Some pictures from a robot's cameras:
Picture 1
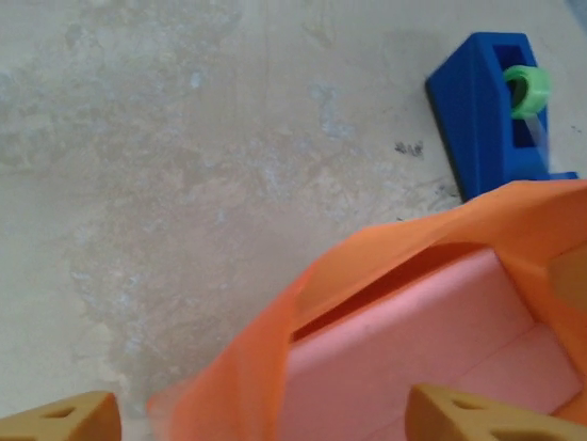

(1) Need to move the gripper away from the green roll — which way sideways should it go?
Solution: left
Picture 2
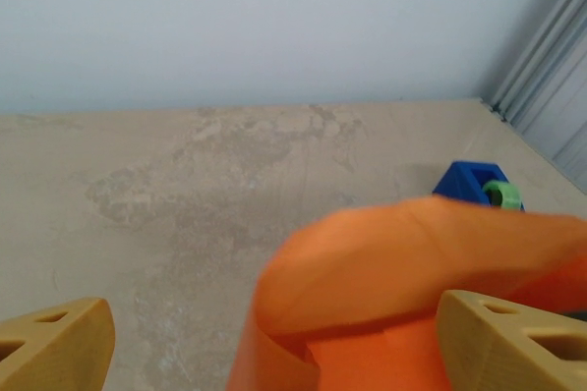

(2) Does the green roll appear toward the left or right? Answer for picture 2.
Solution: right
